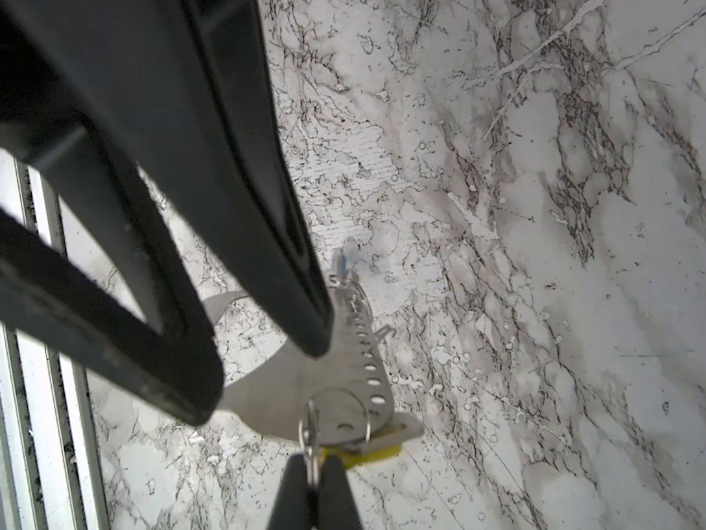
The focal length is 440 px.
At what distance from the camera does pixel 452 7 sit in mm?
327

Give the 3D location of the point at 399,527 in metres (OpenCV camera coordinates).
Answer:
(0.032, 0.179, 0.339)

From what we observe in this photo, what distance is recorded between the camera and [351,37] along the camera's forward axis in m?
0.323

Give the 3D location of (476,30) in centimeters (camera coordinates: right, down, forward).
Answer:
(9.3, -16.8, 32.9)

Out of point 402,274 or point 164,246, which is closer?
point 164,246

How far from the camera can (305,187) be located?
325 mm

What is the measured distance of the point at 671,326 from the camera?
345 mm

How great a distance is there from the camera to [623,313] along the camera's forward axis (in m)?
0.342

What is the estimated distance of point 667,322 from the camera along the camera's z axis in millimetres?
344

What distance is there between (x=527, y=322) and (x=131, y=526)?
328 millimetres

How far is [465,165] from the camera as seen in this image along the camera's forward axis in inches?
13.05

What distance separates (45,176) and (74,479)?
1.082 ft

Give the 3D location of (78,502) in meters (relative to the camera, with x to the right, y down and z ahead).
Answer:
(-0.211, 0.169, 0.329)

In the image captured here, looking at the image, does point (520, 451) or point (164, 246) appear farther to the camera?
point (520, 451)

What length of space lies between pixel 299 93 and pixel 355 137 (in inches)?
2.08

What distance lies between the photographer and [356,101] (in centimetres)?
32.5

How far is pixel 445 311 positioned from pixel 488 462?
108mm

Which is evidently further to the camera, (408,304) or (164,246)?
(408,304)

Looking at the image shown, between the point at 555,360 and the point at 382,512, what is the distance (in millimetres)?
166

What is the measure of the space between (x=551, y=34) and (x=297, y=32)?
19.2 centimetres

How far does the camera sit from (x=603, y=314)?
0.342 m
